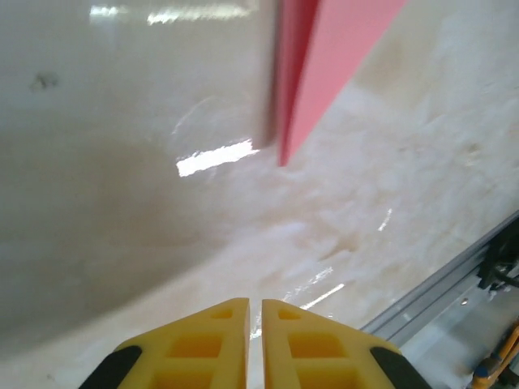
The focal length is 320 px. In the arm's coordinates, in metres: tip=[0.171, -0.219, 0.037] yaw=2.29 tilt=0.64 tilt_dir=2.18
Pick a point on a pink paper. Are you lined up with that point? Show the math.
Pink paper: at (328, 36)
Where the gripper would land, going straight down: (216, 268)
Offset right in the picture ≈ 0.040 m
Offset up in the picture ≈ 0.071 m
Picture right, in the arm's axes = (cos(yaw), sin(yaw)) = (cos(2.29), sin(2.29)) = (-0.659, 0.752)
Picture up, in the arm's axes = (-sin(yaw), cos(yaw)) = (-0.752, -0.659)
Move = offset right × picture right + offset up × picture up = 0.040 × (-0.659, 0.752) + 0.071 × (-0.752, -0.659) = (-0.080, -0.017) m
New position = tip + move = (0.171, -0.219) + (-0.080, -0.017) = (0.091, -0.236) m
Length of the move = √((-0.080)² + (-0.017)²) = 0.082 m
Lined up (within 0.02 m)? 0.082 ≥ 0.02, so no
